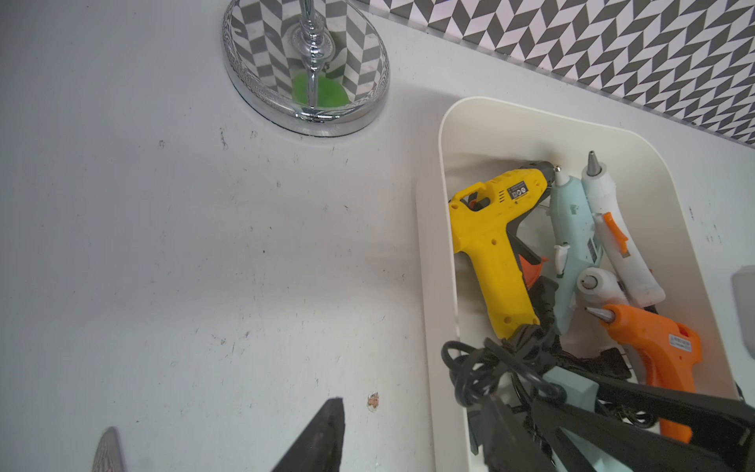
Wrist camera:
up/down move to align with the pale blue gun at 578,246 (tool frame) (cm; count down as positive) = +2.6
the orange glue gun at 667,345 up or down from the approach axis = down
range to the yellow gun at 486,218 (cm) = 21.1
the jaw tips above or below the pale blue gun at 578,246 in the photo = below
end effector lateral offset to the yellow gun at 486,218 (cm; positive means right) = +7.9
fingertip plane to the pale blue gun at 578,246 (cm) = 15.5
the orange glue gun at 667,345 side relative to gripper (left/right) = right
